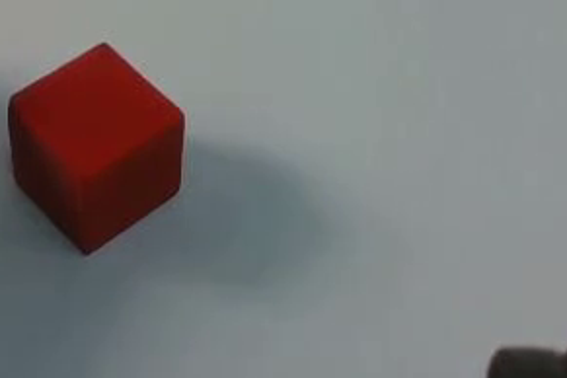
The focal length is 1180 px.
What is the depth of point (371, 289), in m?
0.460
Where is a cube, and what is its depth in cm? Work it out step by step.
Pixel: (96, 147)
Endpoints: (48, 74), (147, 215)
Apparent span = √((147 − 48)² + (215 − 74)²) = 172 px
True span ≈ 7.0 cm
Distance = focal length × true span ÷ apparent span = 1180 × 7.0 ÷ 172 = 48.0 cm
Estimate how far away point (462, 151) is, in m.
0.505
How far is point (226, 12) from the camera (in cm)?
56.0
